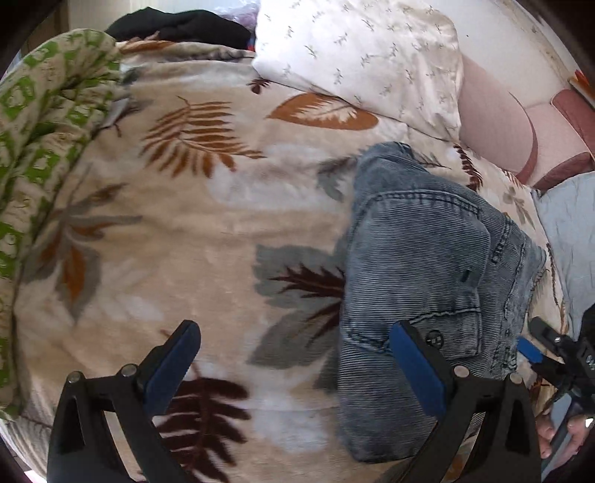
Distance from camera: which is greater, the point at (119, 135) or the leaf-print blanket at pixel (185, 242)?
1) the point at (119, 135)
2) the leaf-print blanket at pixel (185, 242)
1) the point at (119, 135)

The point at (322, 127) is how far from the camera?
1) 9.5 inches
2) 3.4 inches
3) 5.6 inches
1) 9.5 inches

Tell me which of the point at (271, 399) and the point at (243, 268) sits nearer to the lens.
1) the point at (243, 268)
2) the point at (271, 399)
2) the point at (271, 399)

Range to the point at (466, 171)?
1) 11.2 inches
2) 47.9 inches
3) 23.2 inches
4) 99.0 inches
1) 11.2 inches

